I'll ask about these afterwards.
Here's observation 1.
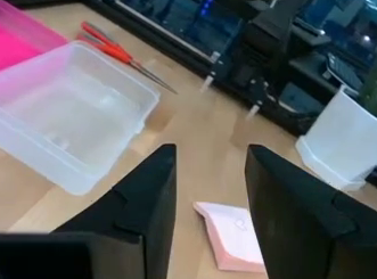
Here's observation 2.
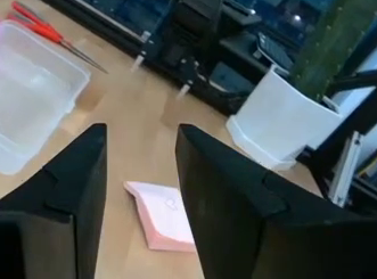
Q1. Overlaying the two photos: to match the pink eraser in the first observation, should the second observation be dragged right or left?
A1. right

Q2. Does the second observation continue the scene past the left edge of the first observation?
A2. no

